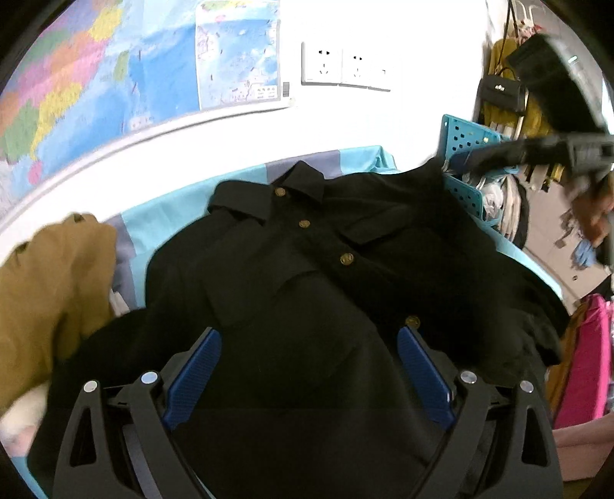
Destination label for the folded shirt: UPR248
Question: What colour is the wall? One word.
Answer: White

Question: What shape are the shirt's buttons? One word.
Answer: Round

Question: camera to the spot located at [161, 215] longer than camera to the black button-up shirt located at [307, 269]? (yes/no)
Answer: yes

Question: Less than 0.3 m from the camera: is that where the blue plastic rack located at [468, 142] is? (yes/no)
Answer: no

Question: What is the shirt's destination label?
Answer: It is UPR248.

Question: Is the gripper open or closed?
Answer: The gripper is open.

